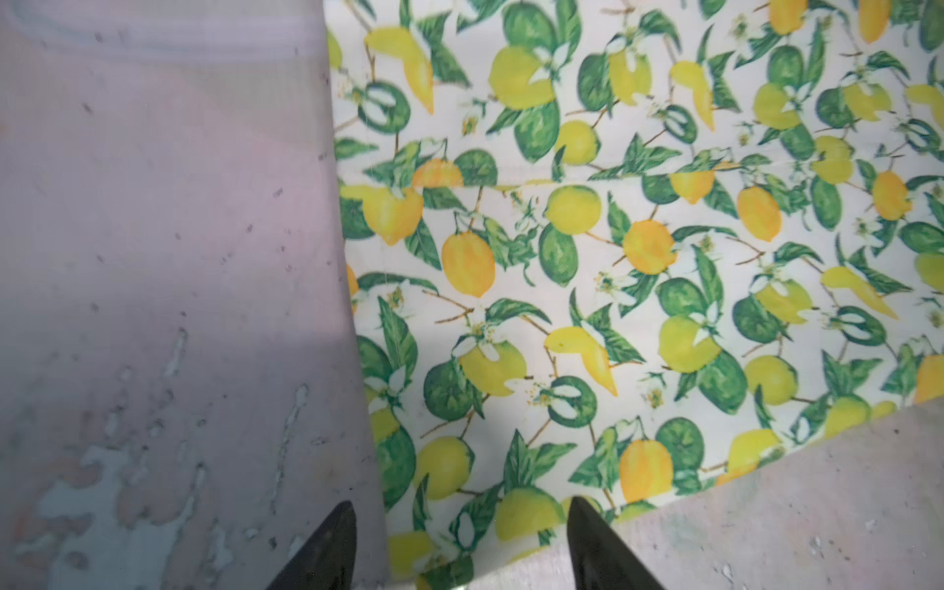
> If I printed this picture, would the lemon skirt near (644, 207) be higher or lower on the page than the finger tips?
higher
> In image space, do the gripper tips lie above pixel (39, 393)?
no
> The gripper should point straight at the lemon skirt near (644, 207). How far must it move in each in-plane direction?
right 0.083m, then up 0.063m
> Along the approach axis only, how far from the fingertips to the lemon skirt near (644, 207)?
0.088m
